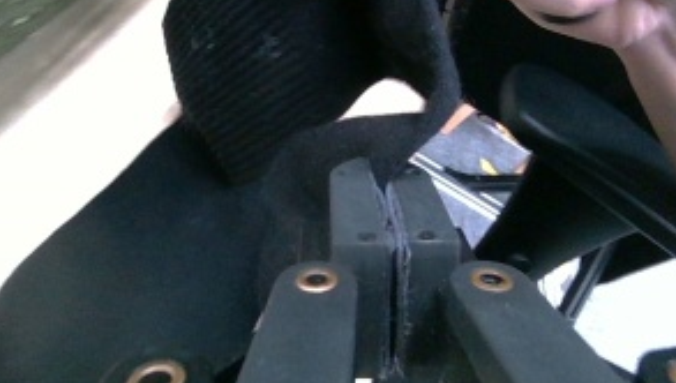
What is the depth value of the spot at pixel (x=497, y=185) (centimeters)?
137.3 cm, roughly.

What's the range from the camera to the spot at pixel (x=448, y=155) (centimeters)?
It's about 146.2 cm away.

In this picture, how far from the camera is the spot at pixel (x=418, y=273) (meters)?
The depth is 0.081 m.

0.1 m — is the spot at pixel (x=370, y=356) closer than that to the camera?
yes

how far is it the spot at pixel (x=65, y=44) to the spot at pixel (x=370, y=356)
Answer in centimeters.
About 20.8 cm.

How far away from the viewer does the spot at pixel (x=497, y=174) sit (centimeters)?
Somewhere near 154.0 cm.

